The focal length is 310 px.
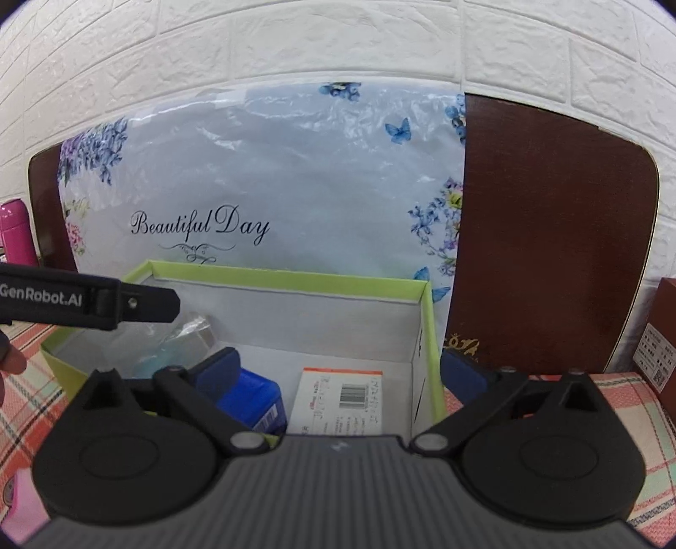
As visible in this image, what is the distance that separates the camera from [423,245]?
0.778ft

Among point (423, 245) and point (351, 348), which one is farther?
point (351, 348)

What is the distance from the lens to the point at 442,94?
19.2cm

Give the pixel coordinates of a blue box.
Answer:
(253, 392)

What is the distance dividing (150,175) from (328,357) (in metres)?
0.250

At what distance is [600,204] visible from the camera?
0.190 meters

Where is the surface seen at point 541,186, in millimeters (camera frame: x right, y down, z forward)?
(157, -68, 199)

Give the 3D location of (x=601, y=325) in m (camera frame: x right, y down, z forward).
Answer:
(0.259, 0.050, 0.226)

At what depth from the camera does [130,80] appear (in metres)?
0.241

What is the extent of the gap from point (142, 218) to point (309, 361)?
8.89 inches

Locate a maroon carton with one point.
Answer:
[665, 330]

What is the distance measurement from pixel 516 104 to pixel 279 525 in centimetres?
26.2

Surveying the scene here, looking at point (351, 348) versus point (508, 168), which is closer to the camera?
point (508, 168)

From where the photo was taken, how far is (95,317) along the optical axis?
0.097 meters

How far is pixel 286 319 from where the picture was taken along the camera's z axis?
276 millimetres

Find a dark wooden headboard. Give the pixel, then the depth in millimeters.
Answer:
[549,232], 211 millimeters

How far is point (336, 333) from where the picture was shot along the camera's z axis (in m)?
0.273

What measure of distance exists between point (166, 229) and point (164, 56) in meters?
0.187

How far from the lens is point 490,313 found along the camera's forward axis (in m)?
0.249

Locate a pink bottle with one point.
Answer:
[15, 232]

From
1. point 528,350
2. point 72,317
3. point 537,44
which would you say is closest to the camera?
point 72,317

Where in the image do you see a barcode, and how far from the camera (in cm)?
(342, 397), 23.5 cm
